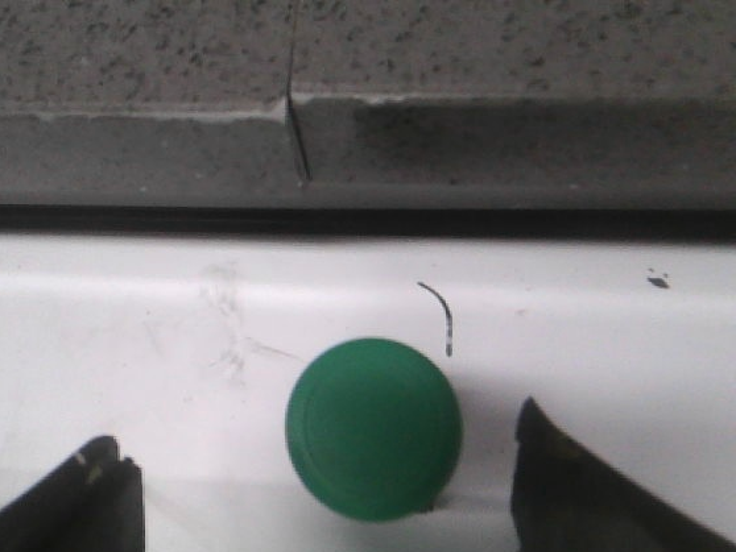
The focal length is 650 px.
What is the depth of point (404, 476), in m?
0.134
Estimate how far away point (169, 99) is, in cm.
14.8
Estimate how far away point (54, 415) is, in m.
0.225
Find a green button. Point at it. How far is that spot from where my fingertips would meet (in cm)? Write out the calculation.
Where the fingertips would meet: pixel (326, 479), depth ≈ 11.7 cm
Green button: pixel (373, 431), depth ≈ 13.8 cm
Ahead = object depth - fingertip depth = 13.8 - 11.7 = 2.1 cm
Right of the fingertips ≈ 1.1 cm
Down from the fingertips ≈ -0.4 cm
Distance = √(ahead² + right² + down²) = √(2.1² + 1.1² + (-0.4)²) = 2.4 cm
